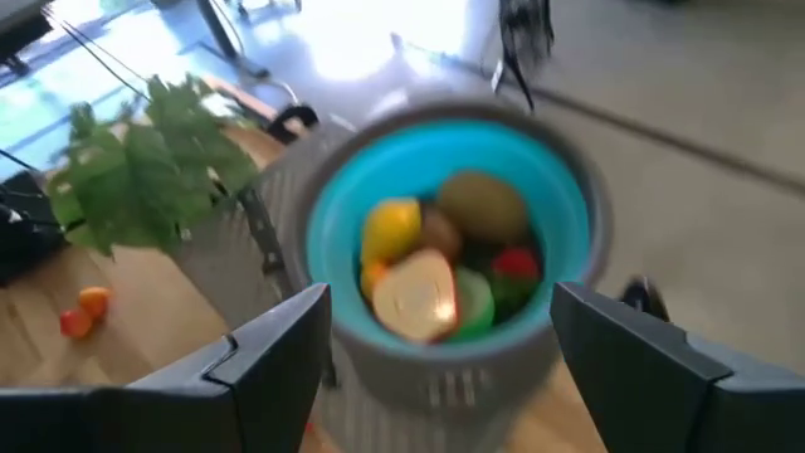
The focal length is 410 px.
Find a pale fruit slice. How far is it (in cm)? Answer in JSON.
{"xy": [415, 291], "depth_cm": 24.5}
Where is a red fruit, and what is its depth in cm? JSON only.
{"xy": [73, 318], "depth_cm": 47.6}
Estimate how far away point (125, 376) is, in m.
0.445
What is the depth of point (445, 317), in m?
0.231
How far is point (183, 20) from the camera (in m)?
2.867
